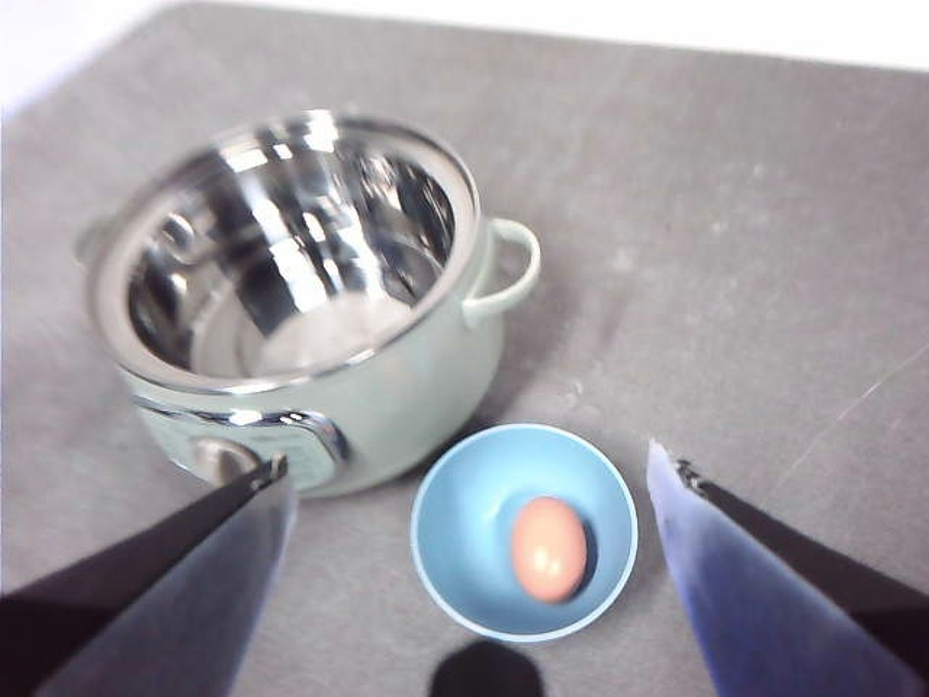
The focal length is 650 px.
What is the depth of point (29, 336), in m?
0.55
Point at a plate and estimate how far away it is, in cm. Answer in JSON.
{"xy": [465, 537], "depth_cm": 38.7}
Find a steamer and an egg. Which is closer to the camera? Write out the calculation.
Steamer: pixel (291, 291), depth ≈ 48.6 cm
Egg: pixel (549, 548), depth ≈ 35.5 cm
Depths: 35.5 < 48.6
Closer: egg
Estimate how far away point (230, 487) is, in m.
0.11
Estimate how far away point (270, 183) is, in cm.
45.1
